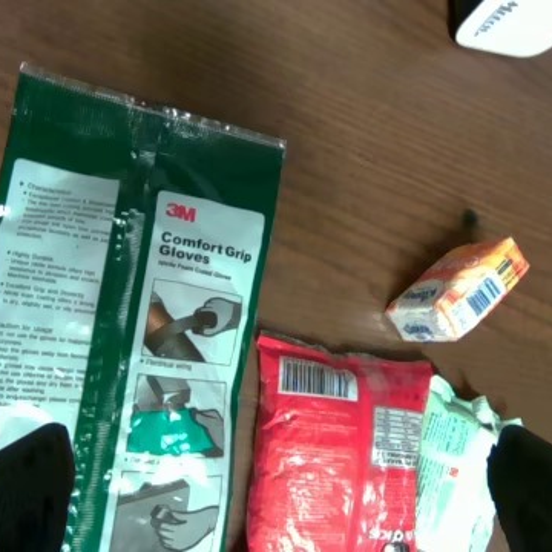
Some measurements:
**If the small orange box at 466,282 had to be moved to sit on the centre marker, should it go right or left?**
left

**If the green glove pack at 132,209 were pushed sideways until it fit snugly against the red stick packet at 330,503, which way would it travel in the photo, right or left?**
right

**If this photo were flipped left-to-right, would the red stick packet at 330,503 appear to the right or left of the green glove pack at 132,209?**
left

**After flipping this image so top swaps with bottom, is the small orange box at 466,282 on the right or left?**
right

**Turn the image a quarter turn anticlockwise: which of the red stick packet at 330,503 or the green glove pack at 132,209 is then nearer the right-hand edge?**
the red stick packet

